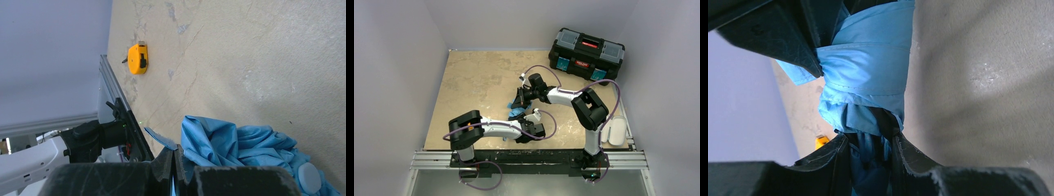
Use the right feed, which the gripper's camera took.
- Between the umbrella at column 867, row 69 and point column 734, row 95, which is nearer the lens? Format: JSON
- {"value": "umbrella at column 867, row 69"}
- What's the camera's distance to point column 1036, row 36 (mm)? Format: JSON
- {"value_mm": 104}
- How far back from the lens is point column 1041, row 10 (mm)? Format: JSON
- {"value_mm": 100}
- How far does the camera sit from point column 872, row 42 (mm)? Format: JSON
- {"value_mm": 107}
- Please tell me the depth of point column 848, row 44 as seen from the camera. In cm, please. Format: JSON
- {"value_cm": 10.6}
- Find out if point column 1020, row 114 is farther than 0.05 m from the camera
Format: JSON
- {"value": true}
